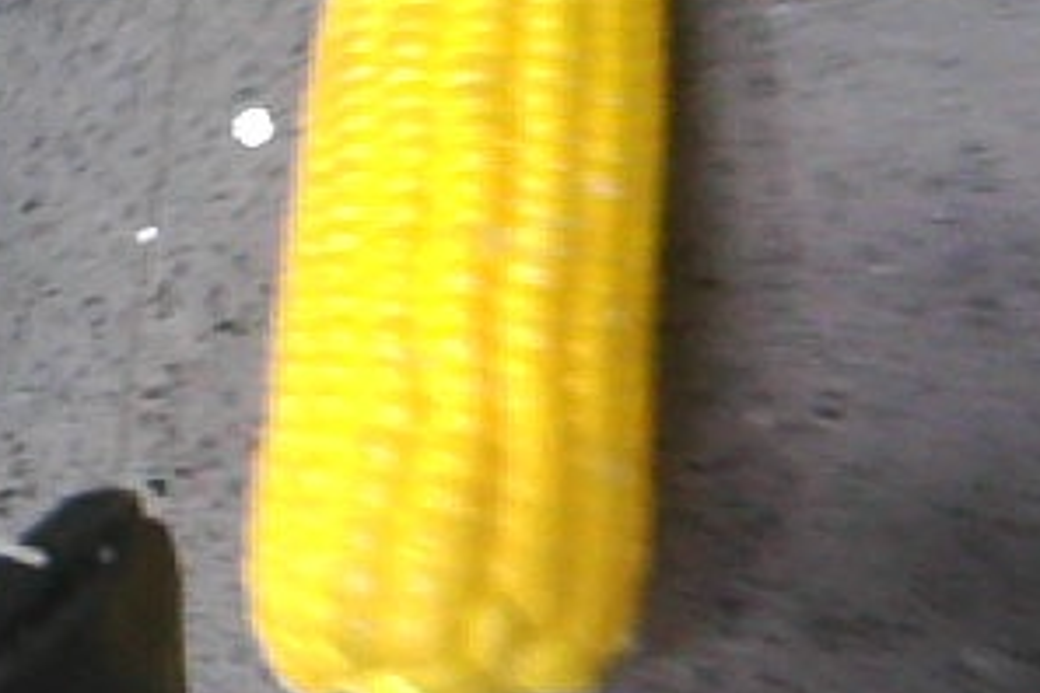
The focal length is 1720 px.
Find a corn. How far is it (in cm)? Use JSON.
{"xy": [449, 495], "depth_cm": 19.4}
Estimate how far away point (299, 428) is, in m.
0.203
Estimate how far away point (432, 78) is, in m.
0.214
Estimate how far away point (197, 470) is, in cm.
24.9
